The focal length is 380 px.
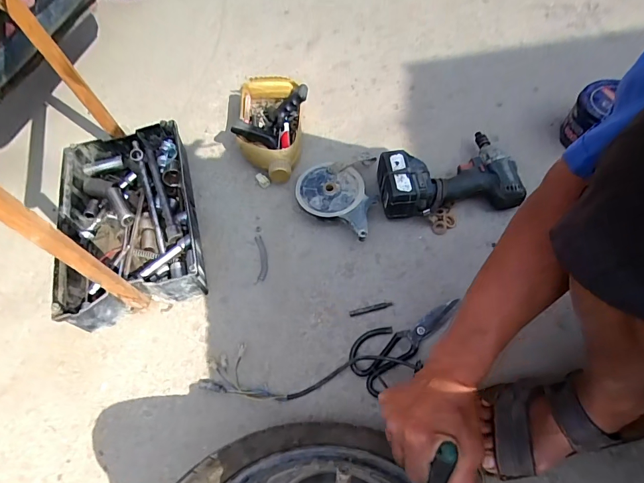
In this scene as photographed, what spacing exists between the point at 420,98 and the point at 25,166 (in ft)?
2.784

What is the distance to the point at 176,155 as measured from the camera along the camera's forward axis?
0.711 m

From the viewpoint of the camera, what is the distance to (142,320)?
2.021 feet

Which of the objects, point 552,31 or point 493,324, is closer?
point 493,324

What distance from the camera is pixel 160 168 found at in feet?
2.315

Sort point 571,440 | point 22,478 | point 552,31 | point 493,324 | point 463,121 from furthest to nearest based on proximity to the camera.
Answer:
point 552,31 > point 463,121 > point 22,478 > point 571,440 > point 493,324

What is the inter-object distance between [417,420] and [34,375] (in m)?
0.576

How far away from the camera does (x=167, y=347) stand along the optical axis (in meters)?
0.596

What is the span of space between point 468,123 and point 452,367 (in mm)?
520

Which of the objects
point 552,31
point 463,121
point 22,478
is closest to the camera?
point 22,478

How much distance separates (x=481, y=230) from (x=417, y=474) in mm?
415

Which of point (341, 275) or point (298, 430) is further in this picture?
point (341, 275)

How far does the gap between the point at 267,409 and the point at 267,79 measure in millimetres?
581

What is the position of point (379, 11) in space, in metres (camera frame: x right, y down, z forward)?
(0.118, -0.475, 0.783)

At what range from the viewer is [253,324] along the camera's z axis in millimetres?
608

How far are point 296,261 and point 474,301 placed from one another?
12.88 inches

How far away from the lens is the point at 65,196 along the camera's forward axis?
651mm

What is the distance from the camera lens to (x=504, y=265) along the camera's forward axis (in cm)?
38.1

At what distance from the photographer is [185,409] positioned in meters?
0.550

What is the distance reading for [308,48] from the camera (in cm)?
77.3

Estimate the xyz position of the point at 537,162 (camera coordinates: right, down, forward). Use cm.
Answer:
(39.7, -14.6, 69.7)

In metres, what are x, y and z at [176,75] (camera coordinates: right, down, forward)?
(-0.332, -0.377, 0.865)

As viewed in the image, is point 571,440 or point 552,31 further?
point 552,31
